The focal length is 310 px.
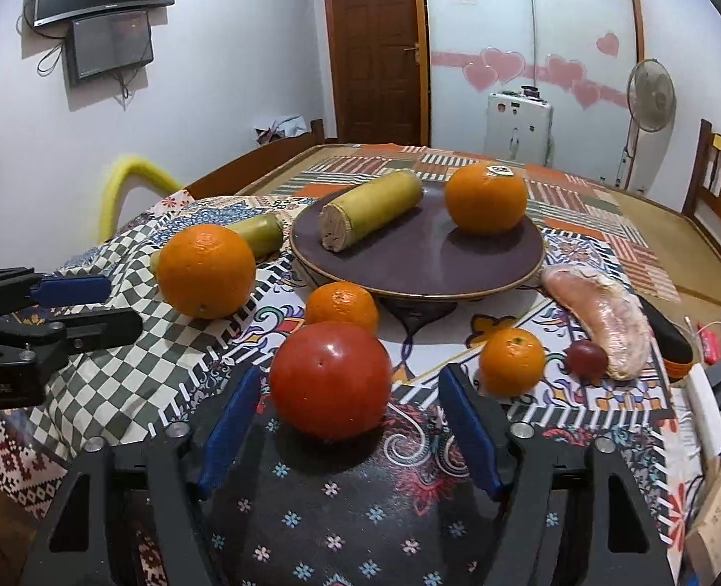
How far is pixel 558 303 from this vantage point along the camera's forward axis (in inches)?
7.25

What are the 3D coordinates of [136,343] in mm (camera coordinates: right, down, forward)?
(-153, 35, 170)

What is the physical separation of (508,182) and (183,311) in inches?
9.29

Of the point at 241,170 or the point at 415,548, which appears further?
the point at 241,170

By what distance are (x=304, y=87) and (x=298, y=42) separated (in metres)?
0.418

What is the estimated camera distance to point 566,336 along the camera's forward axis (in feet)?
0.530

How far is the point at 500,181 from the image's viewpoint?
19.8 centimetres

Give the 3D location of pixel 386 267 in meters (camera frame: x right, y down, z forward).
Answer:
(0.017, -0.017, 0.208)

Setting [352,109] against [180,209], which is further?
[352,109]

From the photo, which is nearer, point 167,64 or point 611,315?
point 611,315

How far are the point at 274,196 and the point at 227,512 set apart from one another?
0.346 m

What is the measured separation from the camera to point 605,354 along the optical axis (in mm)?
129

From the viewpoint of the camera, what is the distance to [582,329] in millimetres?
165

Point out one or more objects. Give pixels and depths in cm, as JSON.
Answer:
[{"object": "small dark red fruit", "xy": [588, 358], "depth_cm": 13.2}, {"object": "peeled pomelo segment", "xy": [602, 316], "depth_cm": 15.3}, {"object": "red tomato", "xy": [330, 381], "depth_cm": 9.8}, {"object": "stickered orange", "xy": [485, 199], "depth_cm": 20.3}, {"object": "dark purple plate", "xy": [422, 265], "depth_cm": 20.9}]

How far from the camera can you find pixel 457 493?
10.0cm

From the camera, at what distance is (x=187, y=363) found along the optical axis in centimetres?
15.7

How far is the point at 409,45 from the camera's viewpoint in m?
1.938

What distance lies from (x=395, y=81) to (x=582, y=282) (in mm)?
2711
